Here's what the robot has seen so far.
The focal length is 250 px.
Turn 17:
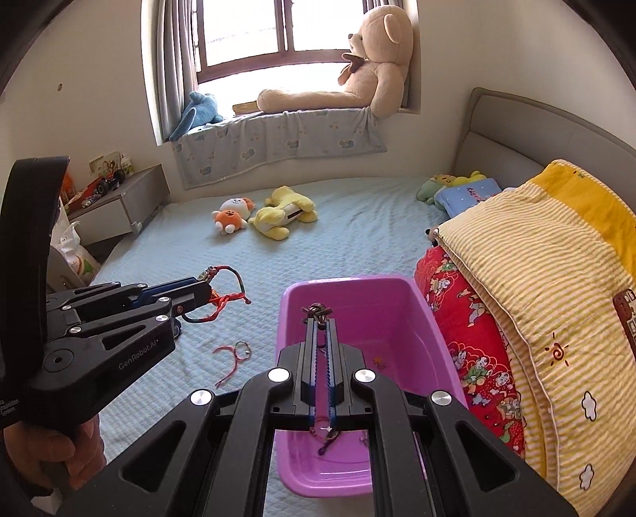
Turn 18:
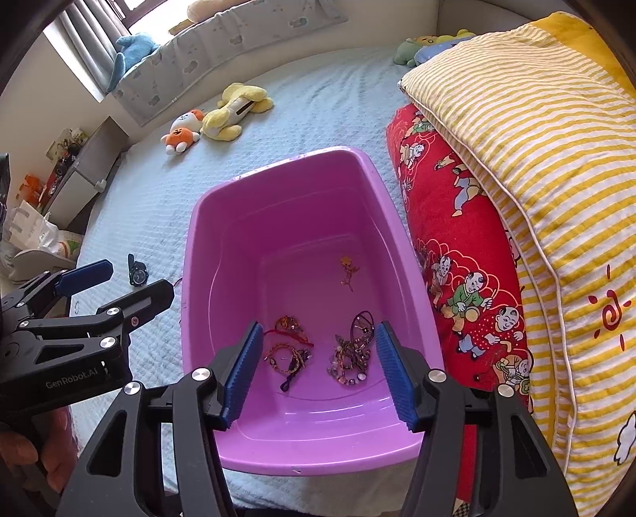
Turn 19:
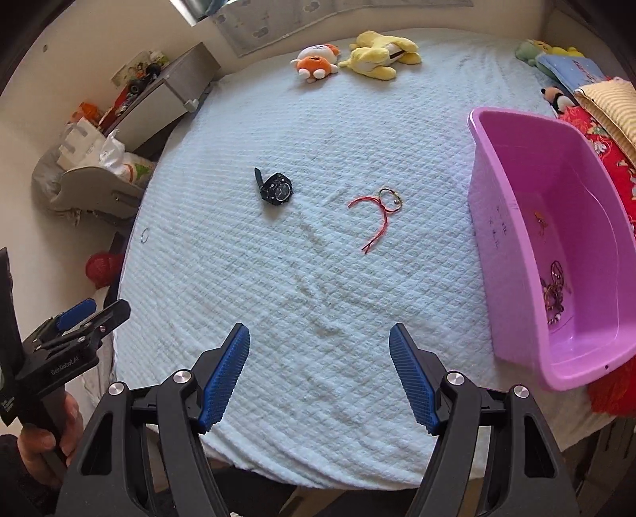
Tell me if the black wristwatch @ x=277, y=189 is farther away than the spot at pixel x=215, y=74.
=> no
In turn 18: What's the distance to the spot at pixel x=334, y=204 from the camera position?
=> 14.7 inches
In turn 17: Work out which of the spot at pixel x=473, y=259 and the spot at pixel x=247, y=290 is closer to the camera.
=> the spot at pixel x=473, y=259
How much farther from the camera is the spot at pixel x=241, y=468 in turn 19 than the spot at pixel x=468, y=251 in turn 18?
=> 5.9 inches
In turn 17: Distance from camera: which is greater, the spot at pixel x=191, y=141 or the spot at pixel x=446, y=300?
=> the spot at pixel x=191, y=141
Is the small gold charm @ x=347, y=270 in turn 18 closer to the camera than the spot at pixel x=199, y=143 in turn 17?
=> yes
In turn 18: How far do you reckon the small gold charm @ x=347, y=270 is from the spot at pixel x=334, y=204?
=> 4.6 inches
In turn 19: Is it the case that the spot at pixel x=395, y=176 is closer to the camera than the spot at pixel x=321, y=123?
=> yes
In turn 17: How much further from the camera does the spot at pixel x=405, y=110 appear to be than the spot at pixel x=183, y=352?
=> 21.6 inches
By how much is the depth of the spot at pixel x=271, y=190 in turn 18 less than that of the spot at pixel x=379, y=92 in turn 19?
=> 7.7 inches
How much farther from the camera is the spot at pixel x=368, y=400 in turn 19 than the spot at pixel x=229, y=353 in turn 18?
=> 9.7 inches
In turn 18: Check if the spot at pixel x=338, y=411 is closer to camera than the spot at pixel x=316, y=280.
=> yes
